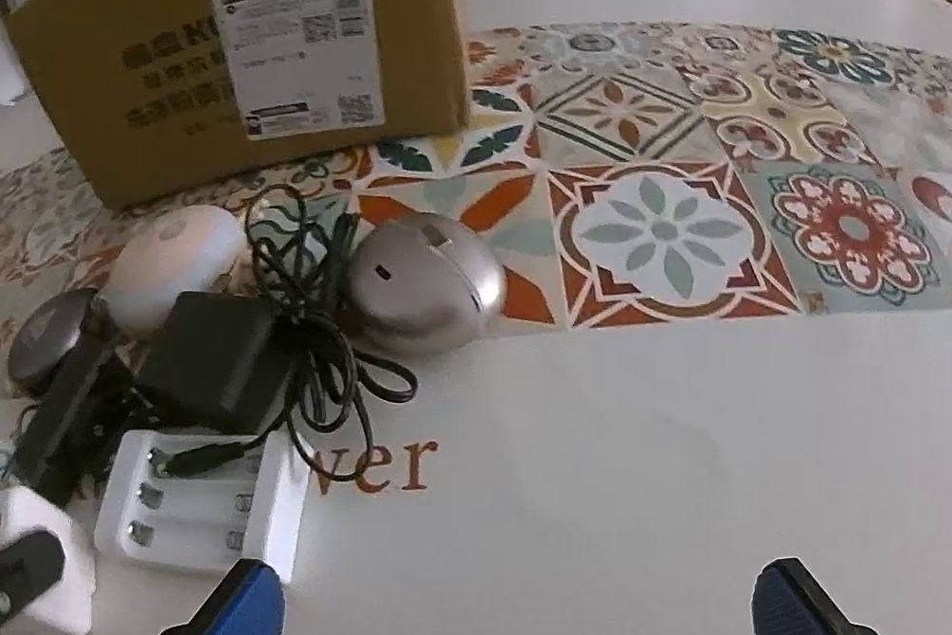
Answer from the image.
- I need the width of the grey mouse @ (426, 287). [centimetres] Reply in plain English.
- To fit around the grey mouse @ (426, 287), the fingers should spread 5 centimetres.
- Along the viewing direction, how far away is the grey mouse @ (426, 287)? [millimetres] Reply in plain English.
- The estimated depth of the grey mouse @ (426, 287) from the camera is 185 millimetres.
